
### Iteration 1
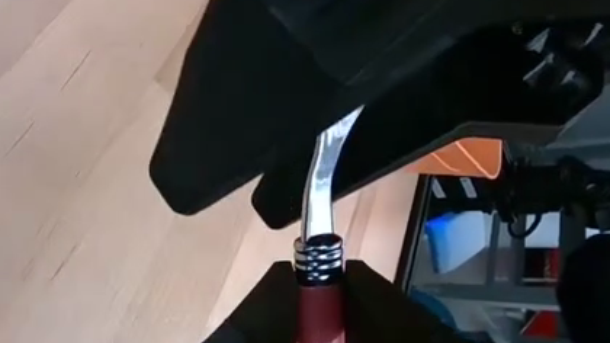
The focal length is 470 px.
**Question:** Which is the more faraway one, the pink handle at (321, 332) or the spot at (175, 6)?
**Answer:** the spot at (175, 6)

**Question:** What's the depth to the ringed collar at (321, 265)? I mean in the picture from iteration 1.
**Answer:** 107mm


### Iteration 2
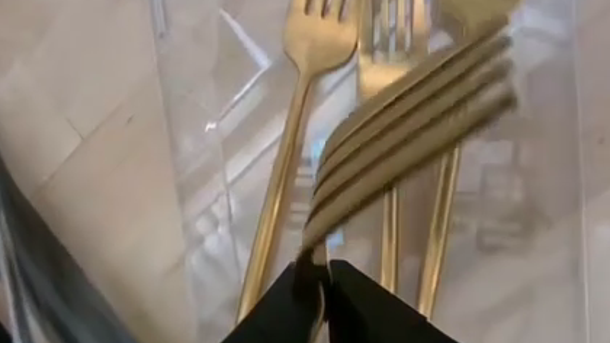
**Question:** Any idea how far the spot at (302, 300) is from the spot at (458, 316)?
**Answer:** 117mm

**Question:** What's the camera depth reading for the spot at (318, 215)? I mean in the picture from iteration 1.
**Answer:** 108mm

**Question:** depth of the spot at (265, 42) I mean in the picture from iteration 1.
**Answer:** 73mm

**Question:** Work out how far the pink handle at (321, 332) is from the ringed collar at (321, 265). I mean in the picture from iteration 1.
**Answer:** 15mm

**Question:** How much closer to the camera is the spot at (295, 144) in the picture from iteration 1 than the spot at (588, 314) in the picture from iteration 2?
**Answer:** 93mm

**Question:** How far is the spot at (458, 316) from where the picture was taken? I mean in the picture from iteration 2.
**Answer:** 178mm

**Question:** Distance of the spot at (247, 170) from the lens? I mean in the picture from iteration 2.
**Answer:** 179mm

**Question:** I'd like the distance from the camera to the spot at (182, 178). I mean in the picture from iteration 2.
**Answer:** 187mm

